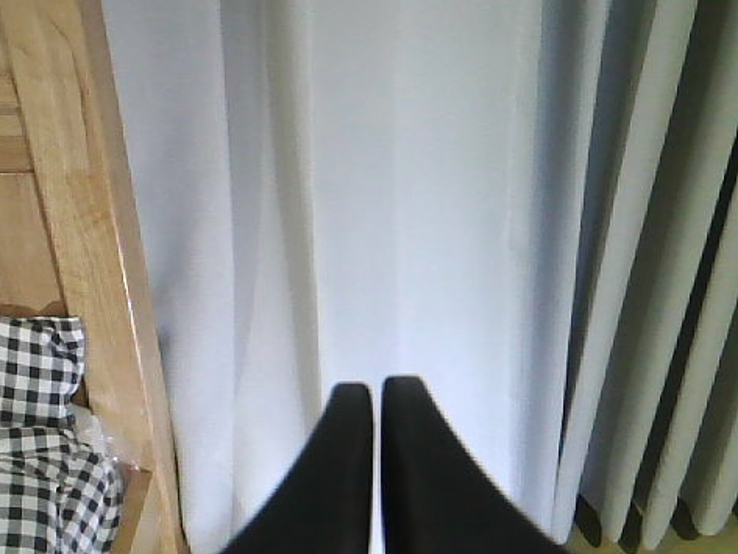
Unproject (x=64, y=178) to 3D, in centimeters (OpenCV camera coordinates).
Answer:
(-26.3, -8.5, 66.8)

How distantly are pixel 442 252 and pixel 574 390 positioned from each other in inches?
14.22

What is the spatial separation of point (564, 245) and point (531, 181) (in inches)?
6.56

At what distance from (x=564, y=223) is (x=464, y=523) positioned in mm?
873

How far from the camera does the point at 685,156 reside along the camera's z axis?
919 millimetres

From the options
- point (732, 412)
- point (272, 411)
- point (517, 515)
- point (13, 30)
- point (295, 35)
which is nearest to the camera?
point (517, 515)

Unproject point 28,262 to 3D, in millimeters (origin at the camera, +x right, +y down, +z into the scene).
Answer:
(-315, -13, 720)

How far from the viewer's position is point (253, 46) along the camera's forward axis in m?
0.752

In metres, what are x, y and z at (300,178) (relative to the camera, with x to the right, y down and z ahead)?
(-0.065, -0.094, 0.732)

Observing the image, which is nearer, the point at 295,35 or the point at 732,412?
the point at 295,35

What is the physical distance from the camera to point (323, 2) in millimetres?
673

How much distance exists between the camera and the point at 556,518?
1.193 meters

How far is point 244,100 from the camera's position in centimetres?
78.3

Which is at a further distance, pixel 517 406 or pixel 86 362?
pixel 517 406

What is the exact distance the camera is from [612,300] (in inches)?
38.83

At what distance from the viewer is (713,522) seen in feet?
4.068

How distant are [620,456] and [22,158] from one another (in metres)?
0.911

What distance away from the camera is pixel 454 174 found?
78.7 centimetres

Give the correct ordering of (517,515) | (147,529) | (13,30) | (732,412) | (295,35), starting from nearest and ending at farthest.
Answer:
(517,515), (13,30), (295,35), (147,529), (732,412)

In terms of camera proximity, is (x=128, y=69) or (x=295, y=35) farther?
(x=128, y=69)

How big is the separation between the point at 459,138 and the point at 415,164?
52mm

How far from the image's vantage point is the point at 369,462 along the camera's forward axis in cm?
9.4

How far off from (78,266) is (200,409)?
0.835ft
